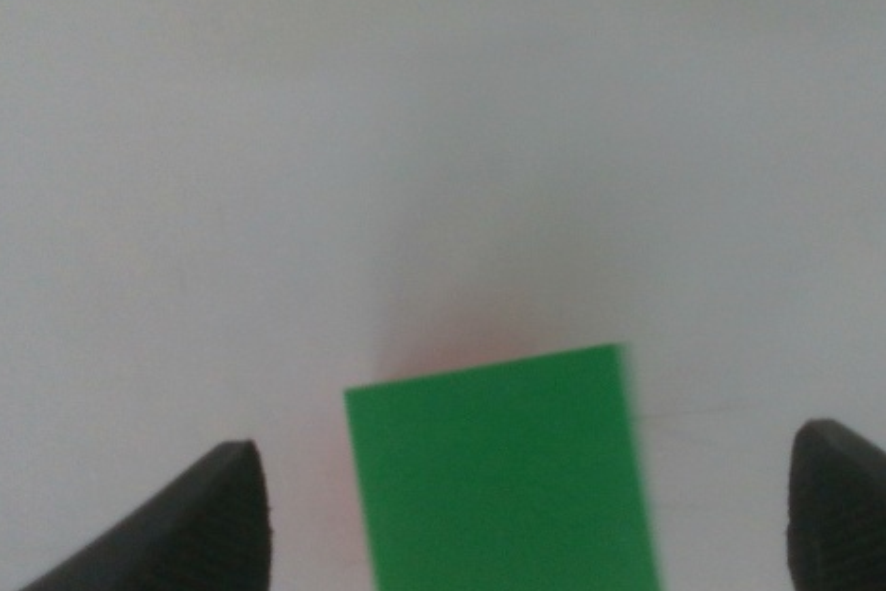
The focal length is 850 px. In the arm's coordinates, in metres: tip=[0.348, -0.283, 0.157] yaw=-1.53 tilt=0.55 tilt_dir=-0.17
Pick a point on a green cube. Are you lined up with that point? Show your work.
Green cube: pixel (500, 489)
Spot straight below the gripper: (526, 480)
Error right in the picture ≈ -0.004 m
Error up in the picture ≈ -0.001 m
Picture right, in the arm's axes = (cos(yaw), sin(yaw)) = (cos(-1.53), sin(-1.53)) = (0.041, -0.999)
Picture up, in the arm's axes = (-sin(yaw), cos(yaw)) = (0.999, 0.041)
Move = error right × picture right + error up × picture up = -0.004 × (0.041, -0.999) + (-0.001) × (0.999, 0.041) = (-0.001, 0.004) m
Target = tip + move = (0.348, -0.283) + (-0.001, 0.004) = (0.347, -0.279) m
Length of the move = √((-0.001)² + 0.004²) = 0.004 m
Lined up (within 0.02 m)? 0.004 < 0.02, so yes
